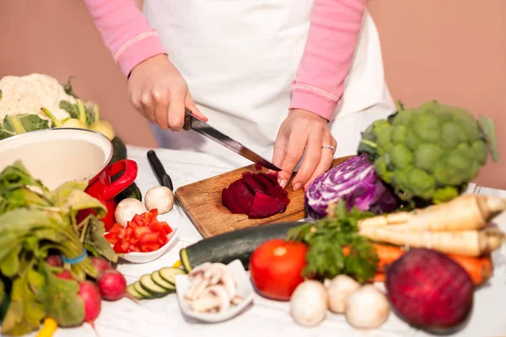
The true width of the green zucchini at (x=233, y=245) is 59 millimetres.
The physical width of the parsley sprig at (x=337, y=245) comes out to 114 millimetres.
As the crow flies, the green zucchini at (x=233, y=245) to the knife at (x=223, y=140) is 269 millimetres.
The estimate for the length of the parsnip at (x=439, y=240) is 185 millimetres.
